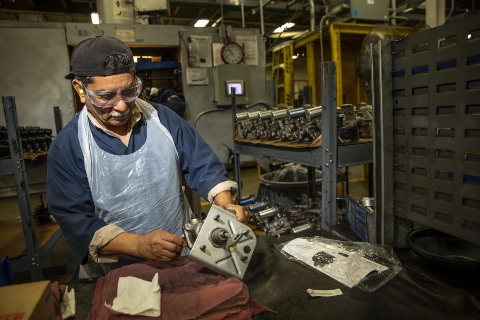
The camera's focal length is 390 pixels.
- At what distance from the camera does the black baseball cap appear?
- 117.2 cm
- Distance between the black baseball cap @ (97, 57) and the safety glasses @ (113, 95) please
- 12.0 cm
- What's the depth to the safety glasses?
- 121.0 cm
- How far away from the viewer does the metal part @ (221, 242) sit?
- 97.6 cm
- Compute the depth of the clear plastic bag @ (345, 260) in camera coordinates.
- 105.8 cm
- please estimate depth for the spot at (307, 158)
- 172.3 cm
